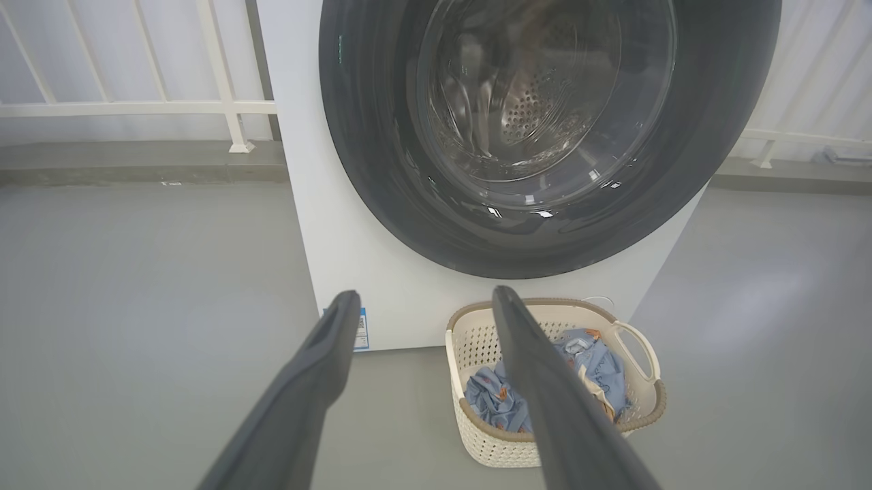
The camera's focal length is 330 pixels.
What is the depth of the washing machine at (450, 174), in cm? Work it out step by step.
True size ≈ 53.1 cm
Edges: (289, 174), (712, 174)
Apparent size = 712 - 289 = 423 px
Distance from the camera = focal length * true size / apparent size = 330 * 53.1 / 423 = 41.4 cm
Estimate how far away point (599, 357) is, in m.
0.524
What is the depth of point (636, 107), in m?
0.426
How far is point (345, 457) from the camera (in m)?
0.489
